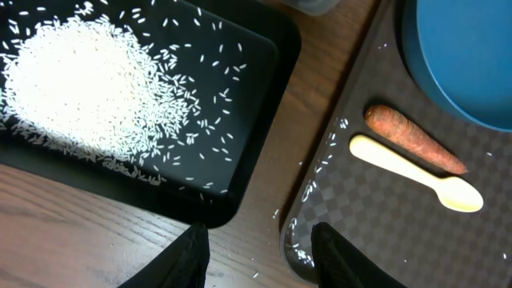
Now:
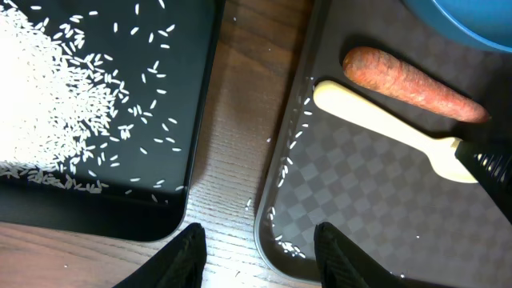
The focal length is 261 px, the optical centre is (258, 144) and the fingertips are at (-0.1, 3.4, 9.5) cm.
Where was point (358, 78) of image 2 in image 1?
[377, 126]
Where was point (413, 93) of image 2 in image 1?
[414, 144]
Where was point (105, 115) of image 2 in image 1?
[178, 123]
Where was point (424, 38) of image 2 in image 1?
[424, 105]
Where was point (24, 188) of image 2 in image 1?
[97, 171]
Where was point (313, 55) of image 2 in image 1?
[345, 104]
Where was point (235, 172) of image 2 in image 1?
[269, 185]
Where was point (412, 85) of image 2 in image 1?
[414, 138]
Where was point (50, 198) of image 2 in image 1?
[116, 183]
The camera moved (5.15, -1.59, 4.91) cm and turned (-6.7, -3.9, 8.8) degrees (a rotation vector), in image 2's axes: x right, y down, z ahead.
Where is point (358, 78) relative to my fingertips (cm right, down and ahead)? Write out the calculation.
Same point in image 1: (377, 126)
Lens distortion: small
Corrected for the turn = (377, 126) rotated by (6.7, 3.9, -8.8) degrees = (395, 73)
Parallax in x = 395 − 358 = 37 px
Pixels from centre = 395 − 258 = 137 px
Depth = (focal length × move right − pixels from centre × move ahead) / parallax = (261 × 5.15 − 137 × 4.91) / 37 = (1344.15 − 672.67) / 37 = 671.48 / 37 = 18.1 cm
Right of the camera = (x − centre x) × depth / focal length = (358 − 258) × 18.1 / 261 = 6.9 cm
Down from the camera = (y − centre y) × depth / focal length = (78 − 144) × 18.1 / 261 = -4.6 cm
Offset = (right, down, depth) − fingertips = (6.9, -4.6, 18.1) − (-0.1, 3.4, 9.5) = (7.0, -8.0, 8.6) cm
Between the fingers? no
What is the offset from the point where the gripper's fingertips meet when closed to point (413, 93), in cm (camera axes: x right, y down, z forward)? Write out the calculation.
Same point in image 1: (414, 144)
Lens distortion: small
Corrected for the turn = (414, 144) rotated by (6.7, 3.9, -8.8) degrees = (437, 86)
Parallax in x = 437 − 413 = 24 px
Pixels from centre = 437 − 258 = 179 px
Depth = (focal length × move right − pixels from centre × move ahead) / parallax = (261 × 5.15 − 179 × 4.91) / 24 = (1344.15 − 878.89) / 24 = 465.26 / 24 = 19.4 cm
Right of the camera = (x − centre x) × depth / focal length = (413 − 258) × 19.4 / 261 = 11.5 cm
Down from the camera = (y − centre y) × depth / focal length = (93 − 144) × 19.4 / 261 = -3.8 cm
Offset = (right, down, depth) − fingertips = (11.5, -3.8, 19.4) − (-0.1, 3.4, 9.5) = (11.6, -7.2, 9.9) cm
Between the fingers? no
